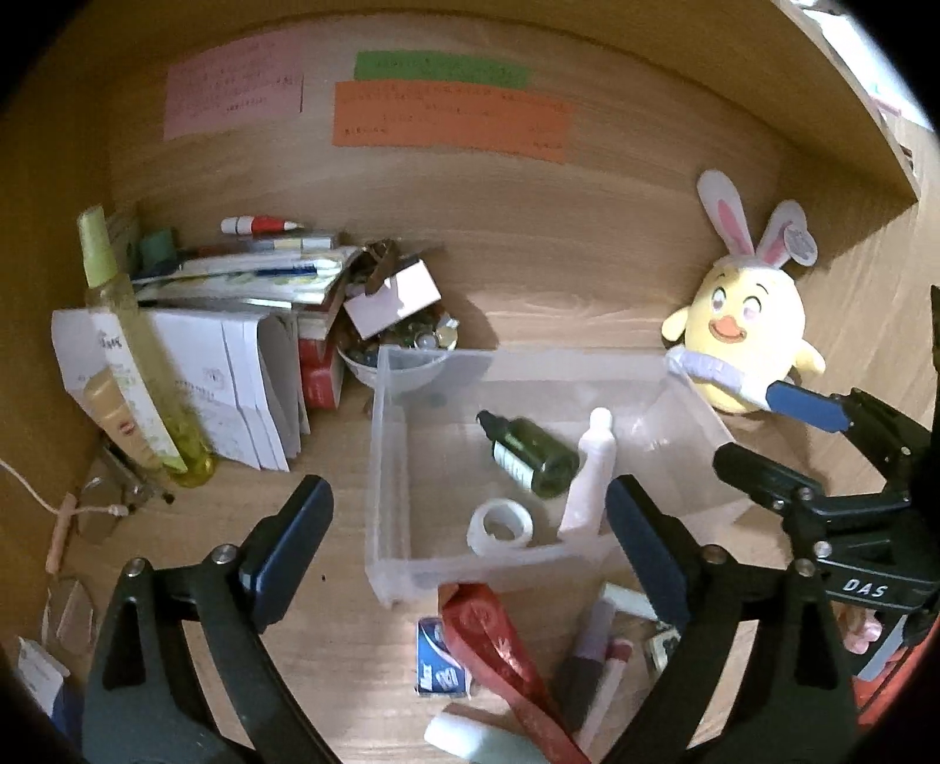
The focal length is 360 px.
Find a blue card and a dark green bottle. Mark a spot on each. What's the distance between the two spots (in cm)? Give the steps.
Blue card: pixel (440, 658), depth ≈ 15.7 cm
Dark green bottle: pixel (532, 455), depth ≈ 23.3 cm
Gap in the image plane ≈ 12.0 cm
Depth gap = 23.3 − 15.7 = 7.6 cm
Distance = √(gap in the image plane² + depth gap²) = √(12.0² + 7.6²) = 14.2 cm
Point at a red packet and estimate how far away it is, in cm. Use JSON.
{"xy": [494, 640], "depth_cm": 12.7}
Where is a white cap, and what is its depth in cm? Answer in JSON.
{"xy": [590, 476], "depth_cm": 25.0}
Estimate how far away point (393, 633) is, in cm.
17.2
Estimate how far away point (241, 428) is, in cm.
21.8
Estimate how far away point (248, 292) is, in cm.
19.1
